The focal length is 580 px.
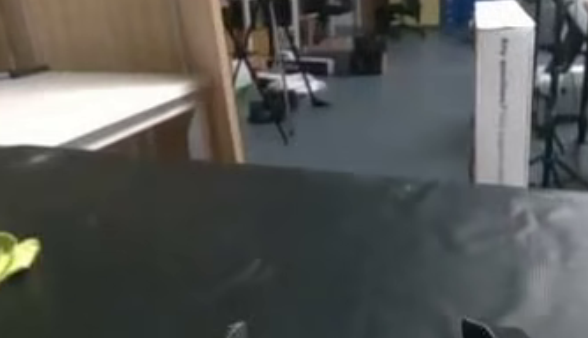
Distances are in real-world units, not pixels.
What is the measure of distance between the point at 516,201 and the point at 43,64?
1.620 m

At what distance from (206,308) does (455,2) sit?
6752mm

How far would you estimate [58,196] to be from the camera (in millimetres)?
709

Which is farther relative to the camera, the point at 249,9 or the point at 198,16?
the point at 249,9

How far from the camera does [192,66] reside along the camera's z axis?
1.641m

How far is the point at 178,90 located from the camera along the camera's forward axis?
1.336m

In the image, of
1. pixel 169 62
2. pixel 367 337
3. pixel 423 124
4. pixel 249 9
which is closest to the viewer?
pixel 367 337

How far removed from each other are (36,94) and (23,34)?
0.588 meters

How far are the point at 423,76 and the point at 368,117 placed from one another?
50.89 inches

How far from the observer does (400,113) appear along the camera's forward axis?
13.032 ft

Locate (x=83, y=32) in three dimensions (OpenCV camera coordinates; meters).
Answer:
(-0.616, -0.399, 1.760)

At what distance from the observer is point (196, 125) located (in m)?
1.437

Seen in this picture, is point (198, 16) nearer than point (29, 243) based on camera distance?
No

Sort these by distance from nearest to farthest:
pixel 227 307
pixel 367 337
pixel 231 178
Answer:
pixel 367 337
pixel 227 307
pixel 231 178

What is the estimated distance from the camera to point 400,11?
6.599 metres

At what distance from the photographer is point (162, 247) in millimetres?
559

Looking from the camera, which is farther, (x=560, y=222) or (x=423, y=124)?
(x=423, y=124)

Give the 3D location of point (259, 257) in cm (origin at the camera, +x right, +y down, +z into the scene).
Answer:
(-3.0, 8.0, 52.2)

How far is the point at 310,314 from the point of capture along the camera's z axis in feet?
1.425

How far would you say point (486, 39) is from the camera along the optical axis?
116.1 cm

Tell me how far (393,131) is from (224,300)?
3.221 meters

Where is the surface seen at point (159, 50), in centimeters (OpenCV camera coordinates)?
(-38.9, -34.4, 173.0)

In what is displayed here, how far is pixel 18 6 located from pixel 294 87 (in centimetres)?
294.8
